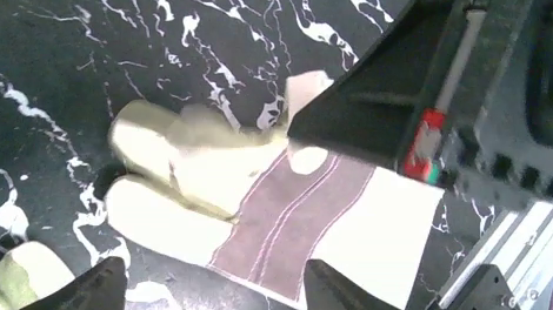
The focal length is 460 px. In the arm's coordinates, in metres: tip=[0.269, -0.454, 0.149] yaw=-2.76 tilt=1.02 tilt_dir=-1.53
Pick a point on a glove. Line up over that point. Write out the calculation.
Glove: at (240, 203)
Going straight down, the gripper lands at: (109, 256)
Error right in the picture ≈ 0.074 m
Error up in the picture ≈ 0.032 m
Picture right, in the arm's axes = (cos(yaw), sin(yaw)) = (cos(-2.76), sin(-2.76)) = (-0.928, -0.372)
Picture up, in the arm's axes = (-sin(yaw), cos(yaw)) = (0.372, -0.928)
Move = error right * picture right + error up * picture up = 0.074 * (-0.928, -0.372) + 0.032 * (0.372, -0.928) = (-0.057, -0.057) m
Target = tip + move = (0.269, -0.454) + (-0.057, -0.057) = (0.212, -0.511) m
Distance to move = sqrt((-0.057)^2 + (-0.057)^2) = 0.081 m
Lined up before the move (within 0.02 m)? 0.081 >= 0.02, so no
